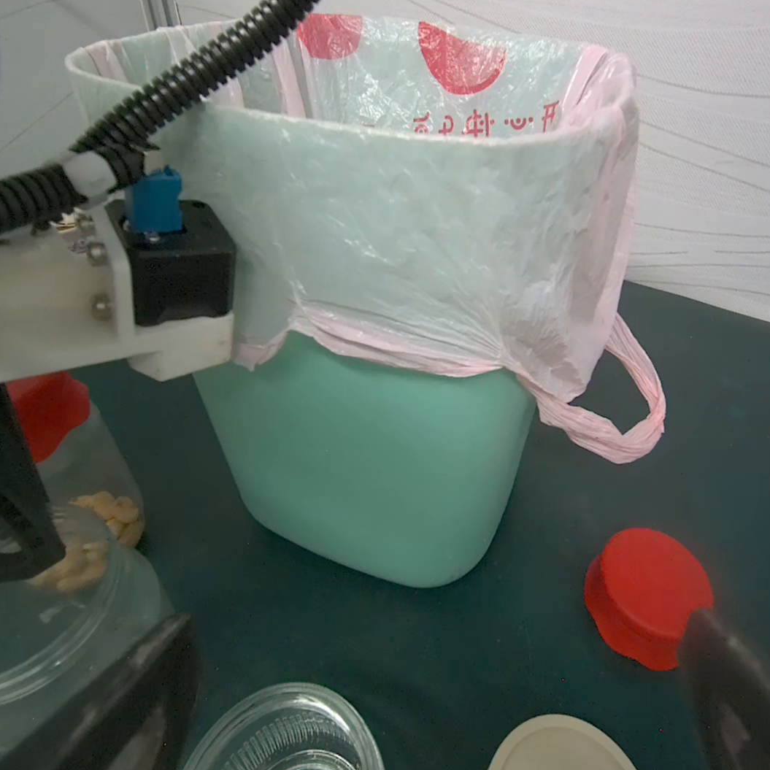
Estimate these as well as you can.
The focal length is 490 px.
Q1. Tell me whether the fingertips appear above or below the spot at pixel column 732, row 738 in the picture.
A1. above

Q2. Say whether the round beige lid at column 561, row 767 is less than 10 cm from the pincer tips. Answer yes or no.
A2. no

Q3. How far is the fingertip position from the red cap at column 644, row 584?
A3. 9.4 in

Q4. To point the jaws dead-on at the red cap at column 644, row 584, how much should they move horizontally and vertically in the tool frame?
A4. right 4.8 in, then down 5.9 in

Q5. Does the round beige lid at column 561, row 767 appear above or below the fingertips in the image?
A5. below

